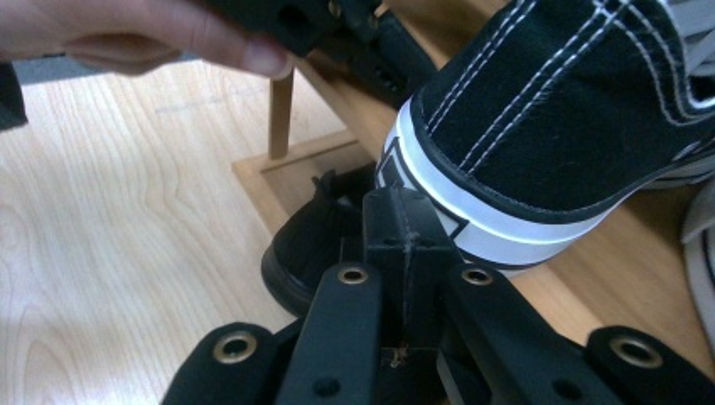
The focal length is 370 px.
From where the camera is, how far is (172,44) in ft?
0.387

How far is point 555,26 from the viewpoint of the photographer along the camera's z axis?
0.311 feet

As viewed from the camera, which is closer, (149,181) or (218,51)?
(218,51)

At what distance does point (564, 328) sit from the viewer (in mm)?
110

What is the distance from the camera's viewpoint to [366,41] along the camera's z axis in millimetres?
134

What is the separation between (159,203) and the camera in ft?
1.066

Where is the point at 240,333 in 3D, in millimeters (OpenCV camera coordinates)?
(-19, 22, 60)

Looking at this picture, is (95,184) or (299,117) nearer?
(95,184)

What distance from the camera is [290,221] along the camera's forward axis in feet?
0.841

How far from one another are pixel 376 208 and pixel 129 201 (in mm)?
300

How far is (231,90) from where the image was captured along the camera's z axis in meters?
0.440

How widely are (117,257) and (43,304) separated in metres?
0.053

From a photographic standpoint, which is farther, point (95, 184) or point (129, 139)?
point (129, 139)

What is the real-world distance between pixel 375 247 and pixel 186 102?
403 mm

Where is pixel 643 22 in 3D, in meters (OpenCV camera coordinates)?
(0.067, -0.042, 0.085)

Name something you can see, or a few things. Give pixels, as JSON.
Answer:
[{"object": "sneaker", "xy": [547, 118]}]

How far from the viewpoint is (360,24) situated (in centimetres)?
12.6

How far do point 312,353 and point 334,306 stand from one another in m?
0.012
